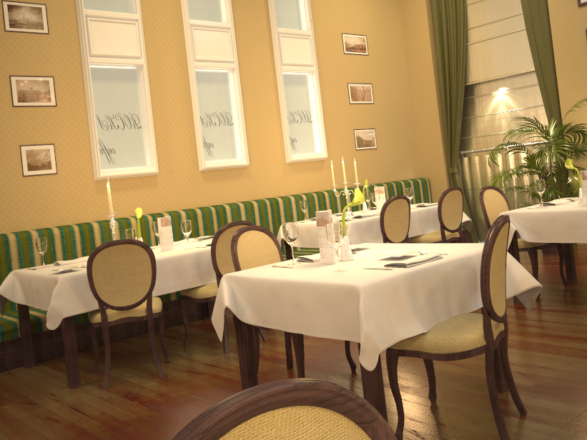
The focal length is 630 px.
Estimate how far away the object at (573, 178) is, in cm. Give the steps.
Edge pixels: (568, 158), (581, 200)
Real size ≈ 36.6 cm
Apparent size = √((581 - 568)² + (200 - 158)²) = 44 px
Distance from the camera = focal length × real size / apparent size = 630 × 36.6 / 44 = 524.0 cm
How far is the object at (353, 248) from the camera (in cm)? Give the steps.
Edge pixels: (341, 246), (369, 248)
Real size ≈ 16.6 cm
Apparent size = √((369 - 341)² + (248 - 246)²) = 28 px
Distance from the camera = focal length × real size / apparent size = 630 × 16.6 / 28 = 373.5 cm
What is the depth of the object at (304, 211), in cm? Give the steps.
Edge pixels: (303, 199), (304, 221)
Real size ≈ 22.9 cm
Apparent size = √((304 - 303)² + (221 - 199)²) = 22 px
Distance from the camera = focal length × real size / apparent size = 630 × 22.9 / 22 = 655.8 cm
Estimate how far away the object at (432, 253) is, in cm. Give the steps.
Edge pixels: (419, 253), (447, 253)
Real size ≈ 14.2 cm
Apparent size = 447 - 419 = 28 px
Distance from the camera = focal length × real size / apparent size = 630 × 14.2 / 28 = 319.5 cm
